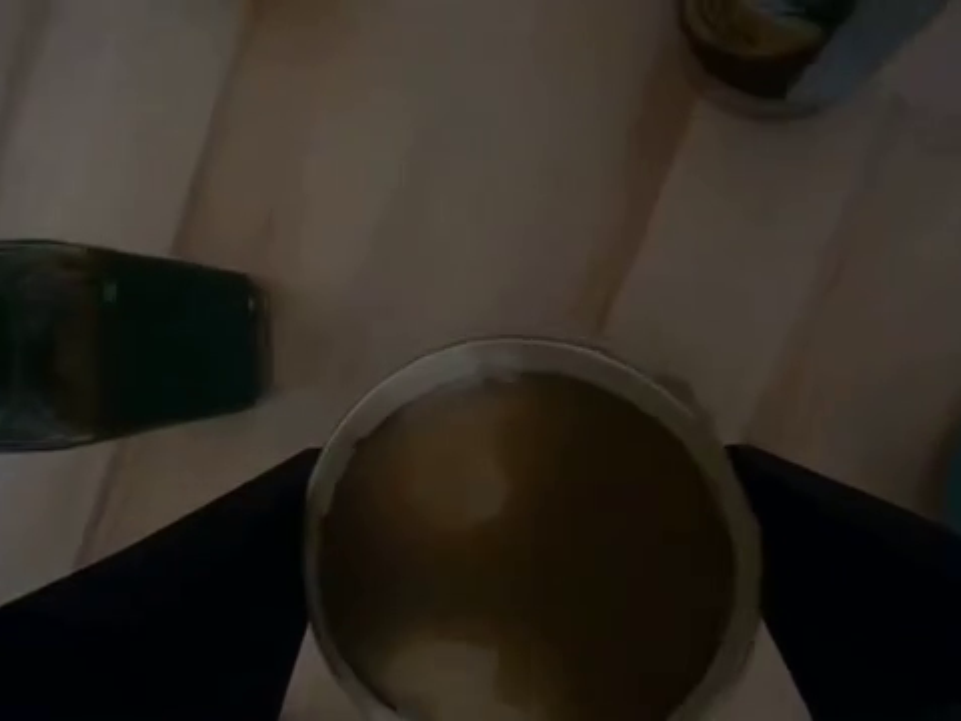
Measured from the fingertips, the tan-topped jar at x=525, y=531 is 1.9 cm away.
